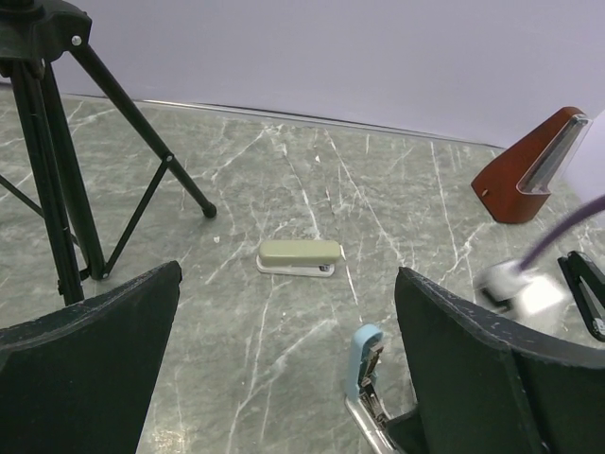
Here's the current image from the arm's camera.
Tell me how far into the scene the light-blue stapler at (364, 349) sits, measured from the camera. I need it in inches. Reply in plain English.

Close to 13.5 inches.

Tell me how far into the scene the point at (72, 283) sits, measured from the camera. I need it in inches. Reply in plain English.

Close to 10.3 inches.

Tell me how far into the scene the tripod at (43, 161) sits, measured from the camera. I need it in inches. Reply in plain English.

Close to 9.0 inches.

Tell me how far into the scene the point at (430, 303) sits, measured from the camera. I need it in inches. Reply in plain English.

Close to 4.2 inches.

Tell me how far into the scene the point at (36, 379) sits, measured from the camera. I need it in inches. Reply in plain English.

Close to 2.7 inches.

Tell me how far into the scene the point at (298, 267) sits, measured from the camera. I need it in inches. Reply in plain English.

Close to 19.2 inches.

Distance of the point at (304, 336) from the lens? I need it in inches. Reply in plain English.

It's about 17.5 inches away.

